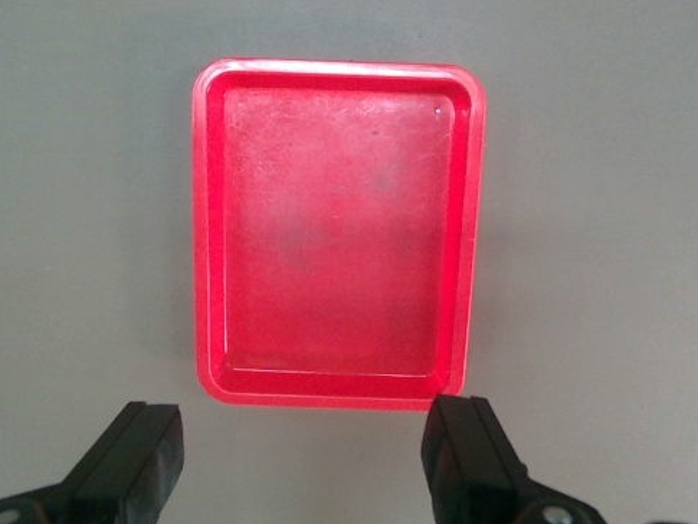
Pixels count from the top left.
Q: The surface at 651,205 is how far from the camera? Give it in centimeters. Reply in plain English.
A: About 54.4 cm.
Q: Order the surface at 363,157 and the surface at 439,477 by distance to the camera: which is closest? Reply in plain English.
A: The surface at 439,477 is nearer the lens.
Q: Let me know the depth of the surface at 472,390. Give it in centimeters. Reply in plain English.
A: Close to 59.2 cm.
Q: how far away is the surface at 656,516 from the camera in this shot
Give it in centimeters. Reply in plain English.
A: Estimated at 63.0 cm.
